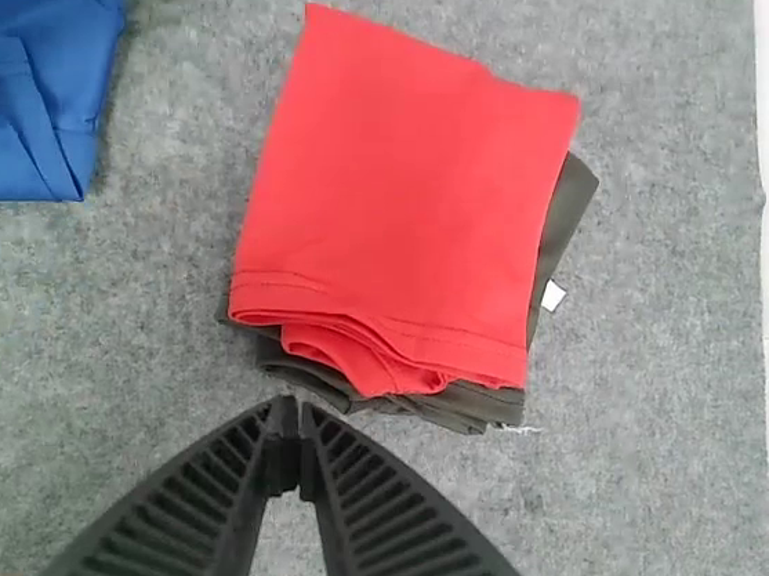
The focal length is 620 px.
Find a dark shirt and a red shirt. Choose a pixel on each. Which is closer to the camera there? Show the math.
Dark shirt: at (572, 217), depth ≈ 33.5 cm
Red shirt: at (403, 246), depth ≈ 28.4 cm
Depths: 28.4 < 33.5
Closer to the camera: red shirt
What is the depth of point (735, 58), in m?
0.44
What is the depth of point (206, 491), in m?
0.10
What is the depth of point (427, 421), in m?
0.34
